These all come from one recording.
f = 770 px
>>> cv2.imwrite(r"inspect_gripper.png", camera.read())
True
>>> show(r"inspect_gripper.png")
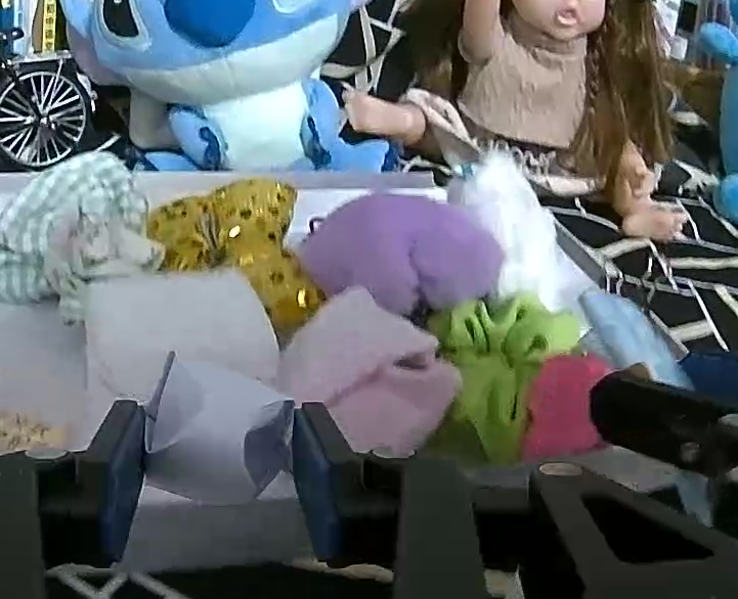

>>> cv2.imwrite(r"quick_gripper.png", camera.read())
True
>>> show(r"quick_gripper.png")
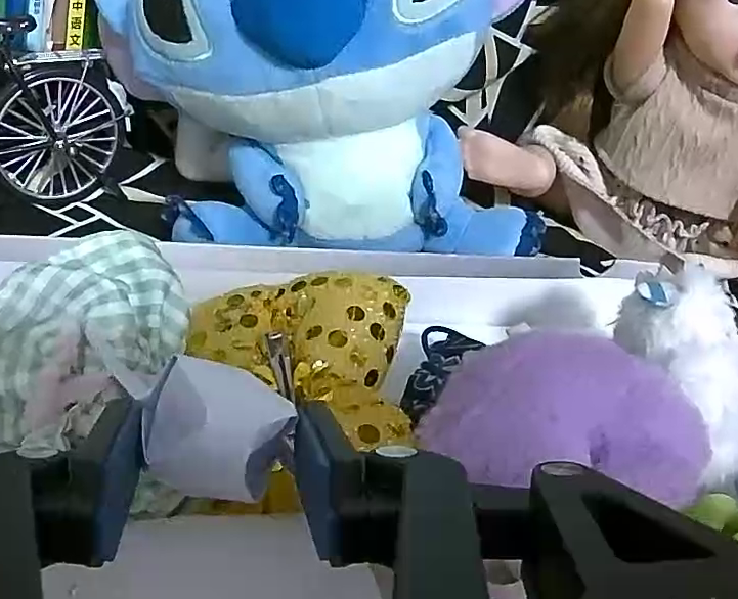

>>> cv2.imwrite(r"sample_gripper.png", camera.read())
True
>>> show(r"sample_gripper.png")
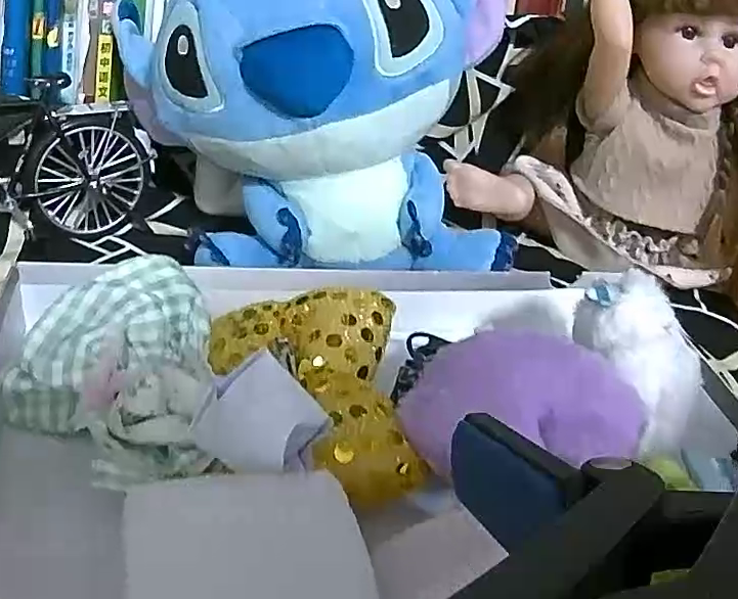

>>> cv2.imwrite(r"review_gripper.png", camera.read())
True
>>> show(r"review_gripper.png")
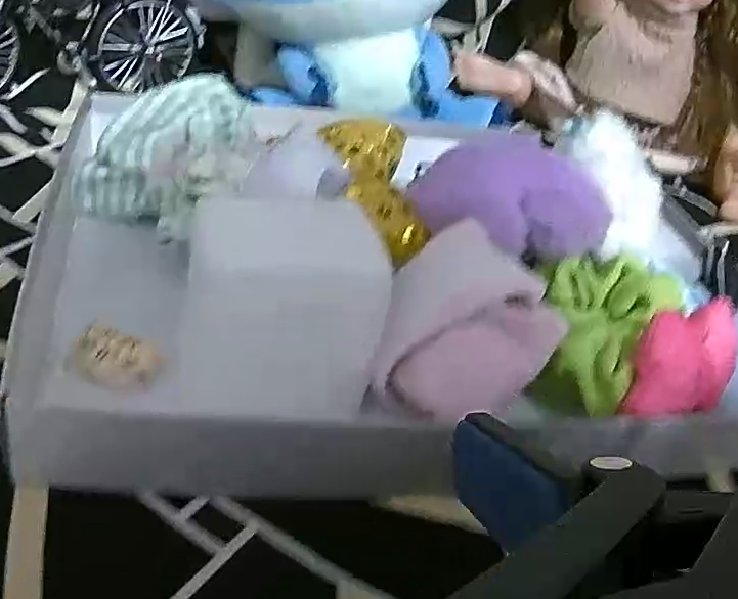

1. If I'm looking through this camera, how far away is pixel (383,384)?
24.5 cm
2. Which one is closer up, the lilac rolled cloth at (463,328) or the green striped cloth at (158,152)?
the lilac rolled cloth
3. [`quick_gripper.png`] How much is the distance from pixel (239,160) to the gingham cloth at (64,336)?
14.8 cm
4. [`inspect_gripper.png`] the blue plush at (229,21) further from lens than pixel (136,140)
no
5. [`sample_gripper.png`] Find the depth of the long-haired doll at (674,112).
41.9 cm
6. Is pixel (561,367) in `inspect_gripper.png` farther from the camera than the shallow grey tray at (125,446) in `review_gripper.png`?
yes
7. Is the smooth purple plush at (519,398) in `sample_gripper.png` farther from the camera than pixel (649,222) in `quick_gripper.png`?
no
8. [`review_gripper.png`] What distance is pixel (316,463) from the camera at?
21.7 cm
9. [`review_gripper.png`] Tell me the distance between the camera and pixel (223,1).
41.1 cm
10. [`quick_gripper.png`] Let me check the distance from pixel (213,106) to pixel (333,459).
21.3 cm
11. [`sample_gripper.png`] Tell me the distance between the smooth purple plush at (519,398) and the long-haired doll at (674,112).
26.1 cm
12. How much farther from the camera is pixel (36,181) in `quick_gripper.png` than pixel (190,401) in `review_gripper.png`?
10.5 cm
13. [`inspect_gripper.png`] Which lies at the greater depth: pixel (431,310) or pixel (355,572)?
pixel (431,310)
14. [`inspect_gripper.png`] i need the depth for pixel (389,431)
25.1 cm
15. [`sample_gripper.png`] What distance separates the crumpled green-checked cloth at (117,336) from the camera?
24.5 cm
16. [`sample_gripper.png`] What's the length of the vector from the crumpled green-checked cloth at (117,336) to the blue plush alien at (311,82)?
13.7 cm
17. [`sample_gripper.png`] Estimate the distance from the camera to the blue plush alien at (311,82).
31.0 cm
